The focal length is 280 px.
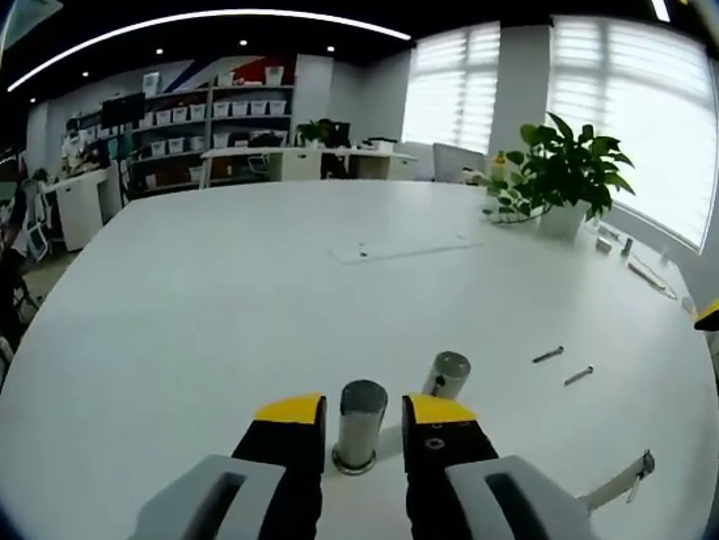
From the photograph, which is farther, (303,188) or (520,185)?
(303,188)

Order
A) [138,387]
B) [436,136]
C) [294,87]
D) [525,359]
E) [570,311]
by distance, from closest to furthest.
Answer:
1. [138,387]
2. [525,359]
3. [570,311]
4. [436,136]
5. [294,87]

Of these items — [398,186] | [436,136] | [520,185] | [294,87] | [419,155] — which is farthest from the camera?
[294,87]

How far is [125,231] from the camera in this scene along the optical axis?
40.3cm

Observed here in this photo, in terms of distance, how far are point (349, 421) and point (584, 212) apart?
2.747 ft

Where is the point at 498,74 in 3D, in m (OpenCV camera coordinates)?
(1.509, -2.146, 2.189)

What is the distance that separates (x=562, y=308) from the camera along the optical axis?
0.304 meters

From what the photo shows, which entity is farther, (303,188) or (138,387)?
(303,188)

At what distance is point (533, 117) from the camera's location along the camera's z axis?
2.000 metres

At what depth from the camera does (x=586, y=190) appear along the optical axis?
1.791ft

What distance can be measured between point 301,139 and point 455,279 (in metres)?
3.289

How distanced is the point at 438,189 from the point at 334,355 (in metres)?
0.929

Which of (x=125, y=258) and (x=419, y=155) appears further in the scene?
(x=419, y=155)

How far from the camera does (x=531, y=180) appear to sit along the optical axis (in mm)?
646

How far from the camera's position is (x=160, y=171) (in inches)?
152.69

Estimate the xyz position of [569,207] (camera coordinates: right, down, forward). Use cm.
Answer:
(59.0, -17.9, 60.6)

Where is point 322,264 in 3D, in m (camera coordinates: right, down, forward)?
(-0.047, -0.008, 0.354)

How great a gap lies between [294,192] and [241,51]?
5.483 meters

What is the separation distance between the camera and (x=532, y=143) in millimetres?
664

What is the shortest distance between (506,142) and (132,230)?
9.978ft

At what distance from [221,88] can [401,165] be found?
3.611 m

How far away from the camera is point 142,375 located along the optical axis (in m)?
0.156

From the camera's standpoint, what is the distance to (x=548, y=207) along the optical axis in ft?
2.048
